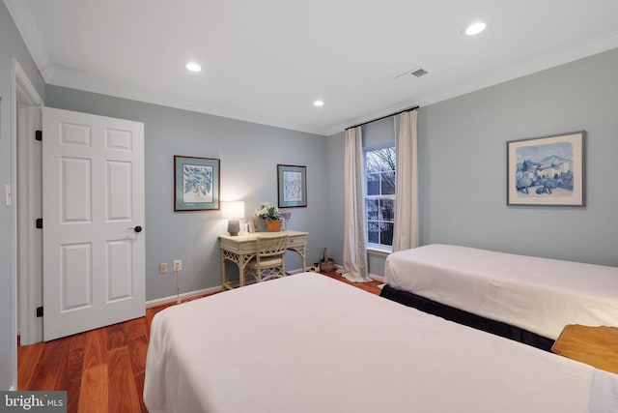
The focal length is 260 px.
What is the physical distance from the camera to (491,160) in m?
2.73

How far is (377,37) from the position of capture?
204 cm

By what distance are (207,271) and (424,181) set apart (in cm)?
299

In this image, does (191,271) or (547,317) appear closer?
(547,317)

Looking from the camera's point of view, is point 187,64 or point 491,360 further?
point 187,64

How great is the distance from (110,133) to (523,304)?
12.2 ft

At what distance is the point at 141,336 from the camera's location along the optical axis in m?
2.42

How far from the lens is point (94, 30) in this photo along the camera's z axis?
1926 millimetres

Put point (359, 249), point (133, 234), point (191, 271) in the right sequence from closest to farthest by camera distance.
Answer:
point (133, 234)
point (191, 271)
point (359, 249)

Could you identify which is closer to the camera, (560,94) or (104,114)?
(560,94)

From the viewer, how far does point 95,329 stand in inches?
99.3

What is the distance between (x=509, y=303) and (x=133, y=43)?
334 centimetres

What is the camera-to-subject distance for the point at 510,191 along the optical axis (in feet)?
8.53

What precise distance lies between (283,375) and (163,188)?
2856 millimetres

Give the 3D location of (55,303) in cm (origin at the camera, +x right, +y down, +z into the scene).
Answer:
(-226, 86, 235)

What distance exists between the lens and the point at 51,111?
91.6 inches

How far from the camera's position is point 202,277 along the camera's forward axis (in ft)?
11.0

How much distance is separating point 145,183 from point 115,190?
357 mm

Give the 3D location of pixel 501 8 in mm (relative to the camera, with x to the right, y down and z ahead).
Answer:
(1278, -1313, 1750)

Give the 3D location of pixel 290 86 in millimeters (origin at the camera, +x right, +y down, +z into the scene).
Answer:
(-206, -1311, 2889)

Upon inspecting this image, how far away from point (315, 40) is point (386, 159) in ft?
7.40

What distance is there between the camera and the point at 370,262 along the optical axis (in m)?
4.04

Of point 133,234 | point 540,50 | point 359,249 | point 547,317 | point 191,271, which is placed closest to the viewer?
point 547,317
